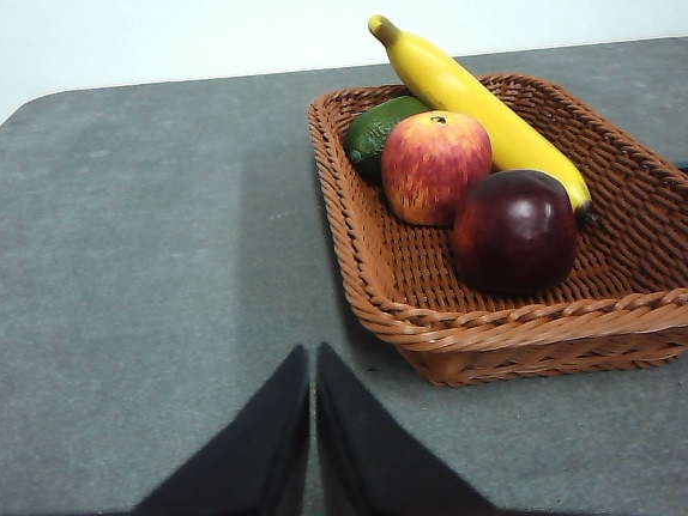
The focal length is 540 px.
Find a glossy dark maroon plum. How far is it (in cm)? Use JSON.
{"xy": [516, 231], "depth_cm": 26.2}
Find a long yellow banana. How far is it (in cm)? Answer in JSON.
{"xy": [477, 103], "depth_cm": 38.3}
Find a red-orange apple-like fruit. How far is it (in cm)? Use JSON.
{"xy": [435, 165], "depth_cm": 32.3}
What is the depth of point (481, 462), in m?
0.23
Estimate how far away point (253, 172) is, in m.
0.47
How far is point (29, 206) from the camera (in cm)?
43.4
